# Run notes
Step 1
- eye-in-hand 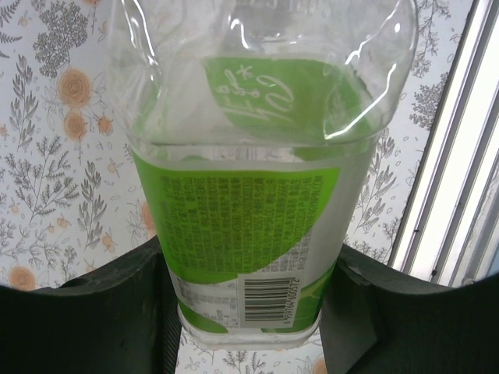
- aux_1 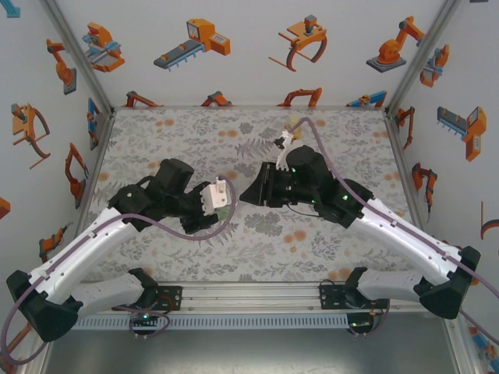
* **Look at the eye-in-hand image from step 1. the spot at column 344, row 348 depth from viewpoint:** 8.9 cm
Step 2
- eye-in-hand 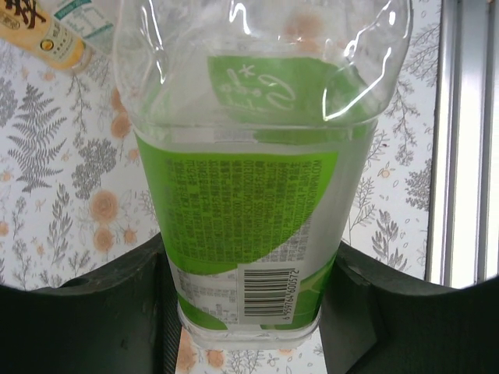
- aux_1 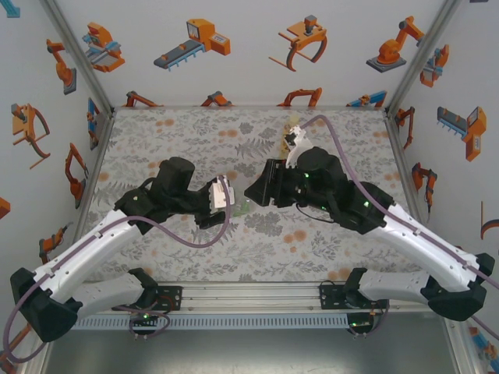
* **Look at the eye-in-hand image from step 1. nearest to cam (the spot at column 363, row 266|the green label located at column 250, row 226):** the green label located at column 250, row 226
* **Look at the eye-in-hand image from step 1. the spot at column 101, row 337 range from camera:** 6.2 cm
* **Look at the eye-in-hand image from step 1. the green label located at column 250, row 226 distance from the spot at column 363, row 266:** 4.2 cm
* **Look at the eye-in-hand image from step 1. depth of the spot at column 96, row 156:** 35.3 cm
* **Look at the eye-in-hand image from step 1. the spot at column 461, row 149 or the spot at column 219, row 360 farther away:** the spot at column 219, row 360
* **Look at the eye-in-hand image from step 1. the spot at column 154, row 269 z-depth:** 9.3 cm
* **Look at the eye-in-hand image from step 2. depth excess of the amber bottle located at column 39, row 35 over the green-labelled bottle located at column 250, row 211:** 28.0 cm
